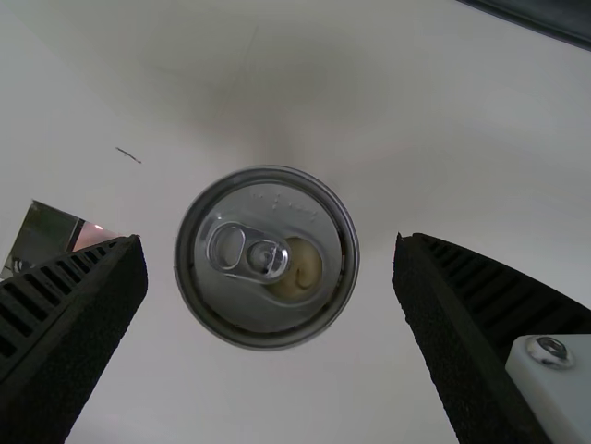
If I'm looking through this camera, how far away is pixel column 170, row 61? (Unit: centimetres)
26.4 cm.
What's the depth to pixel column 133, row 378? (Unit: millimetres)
257 mm.
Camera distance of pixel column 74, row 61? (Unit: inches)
10.4 in.
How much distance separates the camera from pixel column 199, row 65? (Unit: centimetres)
26.4 cm.
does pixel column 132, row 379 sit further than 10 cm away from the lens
Yes.
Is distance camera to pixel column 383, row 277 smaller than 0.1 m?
No.
